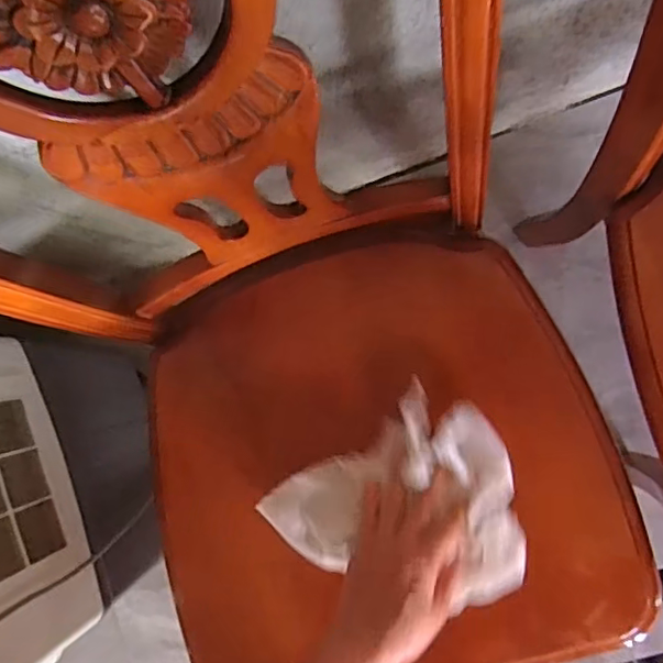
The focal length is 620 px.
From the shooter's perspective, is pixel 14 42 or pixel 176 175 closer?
pixel 14 42

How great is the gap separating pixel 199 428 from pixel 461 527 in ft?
0.857

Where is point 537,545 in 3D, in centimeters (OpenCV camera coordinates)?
(18.6, 19.3, 55.6)

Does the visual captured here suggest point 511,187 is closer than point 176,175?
No

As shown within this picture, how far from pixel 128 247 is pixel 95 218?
0.393ft

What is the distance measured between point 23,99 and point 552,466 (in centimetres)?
48.3

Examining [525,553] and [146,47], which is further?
[525,553]

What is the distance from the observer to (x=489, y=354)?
21.54 inches

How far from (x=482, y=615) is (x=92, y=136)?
0.501 meters

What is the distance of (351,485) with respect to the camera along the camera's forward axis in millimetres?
565

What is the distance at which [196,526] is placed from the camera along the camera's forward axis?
0.591 meters

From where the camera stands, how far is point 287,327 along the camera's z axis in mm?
601

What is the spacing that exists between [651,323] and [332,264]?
11.36 inches

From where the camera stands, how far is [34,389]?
73.5 centimetres

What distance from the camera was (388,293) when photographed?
570 millimetres

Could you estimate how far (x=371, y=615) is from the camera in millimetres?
489

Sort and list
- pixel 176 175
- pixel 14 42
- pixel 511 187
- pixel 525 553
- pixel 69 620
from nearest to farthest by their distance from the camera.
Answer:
pixel 14 42 < pixel 176 175 < pixel 525 553 < pixel 69 620 < pixel 511 187

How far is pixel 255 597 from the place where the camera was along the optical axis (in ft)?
1.873

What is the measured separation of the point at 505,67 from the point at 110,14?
0.569m

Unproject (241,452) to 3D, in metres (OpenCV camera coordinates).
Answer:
(-0.086, 0.116, 0.596)

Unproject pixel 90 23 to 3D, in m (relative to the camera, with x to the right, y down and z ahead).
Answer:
(-0.112, -0.144, 0.291)

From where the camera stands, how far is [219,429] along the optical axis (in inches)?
23.74

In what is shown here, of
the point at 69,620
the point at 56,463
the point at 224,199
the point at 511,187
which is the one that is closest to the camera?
the point at 224,199
